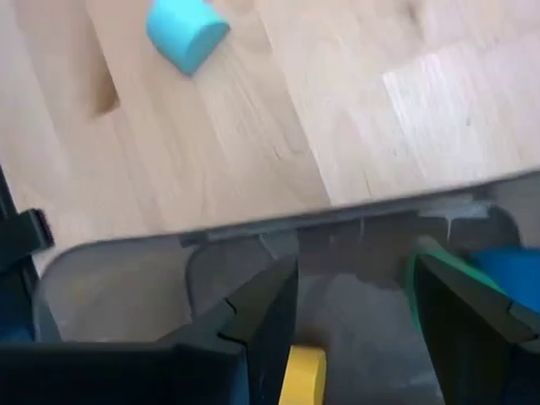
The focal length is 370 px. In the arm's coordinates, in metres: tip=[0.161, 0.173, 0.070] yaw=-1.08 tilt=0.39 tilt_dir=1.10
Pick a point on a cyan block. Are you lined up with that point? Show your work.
Cyan block: at (188, 28)
Going straight down, the gripper lands at: (376, 234)
Gap right in the image ≈ -0.094 m
Gap up in the image ≈ 0.105 m
Image right, in the arm's axes = (cos(yaw), sin(yaw)) = (cos(-1.08), sin(-1.08)) = (0.471, -0.882)
Image up, in the arm's axes = (-sin(yaw), cos(yaw)) = (0.882, 0.471)
Move = gap right × image right + gap up × image up = -0.094 × (0.471, -0.882) + 0.105 × (0.882, 0.471) = (0.048, 0.132) m
Goal = tip + move = (0.161, 0.173) + (0.048, 0.132) = (0.209, 0.305) m
Length of the move = √(0.048² + 0.132²) = 0.140 m
Lined up (within 0.02 m)? 0.140 ≥ 0.02, so no
